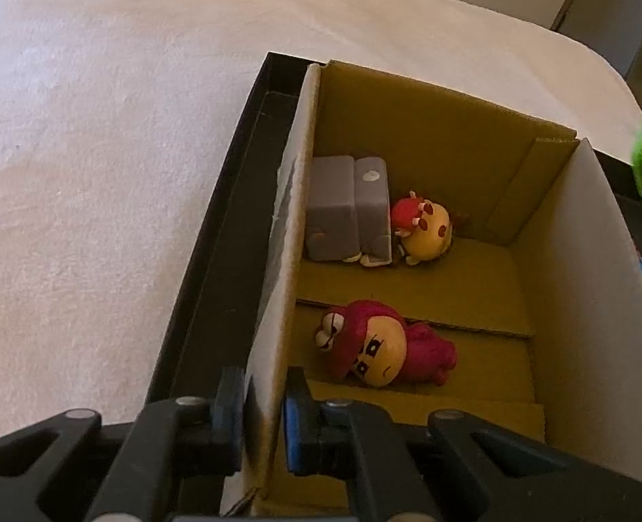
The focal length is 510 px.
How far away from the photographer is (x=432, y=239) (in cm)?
26.3

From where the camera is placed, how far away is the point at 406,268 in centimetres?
28.0

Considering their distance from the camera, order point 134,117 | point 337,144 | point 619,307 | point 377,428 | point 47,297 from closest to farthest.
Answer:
point 377,428, point 619,307, point 47,297, point 337,144, point 134,117

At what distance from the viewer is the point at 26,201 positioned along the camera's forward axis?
257 mm

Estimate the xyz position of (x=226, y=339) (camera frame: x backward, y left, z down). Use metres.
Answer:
(-0.237, 0.045, 0.038)

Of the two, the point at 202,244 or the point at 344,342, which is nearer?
the point at 344,342

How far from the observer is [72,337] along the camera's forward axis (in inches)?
8.58

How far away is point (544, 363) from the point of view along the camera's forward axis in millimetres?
248

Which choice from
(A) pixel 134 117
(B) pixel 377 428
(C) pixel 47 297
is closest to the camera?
(B) pixel 377 428

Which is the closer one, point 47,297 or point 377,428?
point 377,428

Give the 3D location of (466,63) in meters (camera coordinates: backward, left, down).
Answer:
(-0.474, -0.152, -0.199)

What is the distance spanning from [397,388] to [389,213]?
8.4 cm

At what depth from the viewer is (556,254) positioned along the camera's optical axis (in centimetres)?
25.2

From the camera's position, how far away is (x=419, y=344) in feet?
0.747

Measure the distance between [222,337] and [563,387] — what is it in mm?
170

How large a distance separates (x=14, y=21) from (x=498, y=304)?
46.5cm

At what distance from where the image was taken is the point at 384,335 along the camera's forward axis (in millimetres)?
218

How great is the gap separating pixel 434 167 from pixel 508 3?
5.071 ft

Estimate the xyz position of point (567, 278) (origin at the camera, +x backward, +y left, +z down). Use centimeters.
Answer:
(-23.9, -12.7, 0.9)

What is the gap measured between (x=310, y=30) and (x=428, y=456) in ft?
1.430

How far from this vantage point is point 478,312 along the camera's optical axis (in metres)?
0.274

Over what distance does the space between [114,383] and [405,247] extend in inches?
6.40
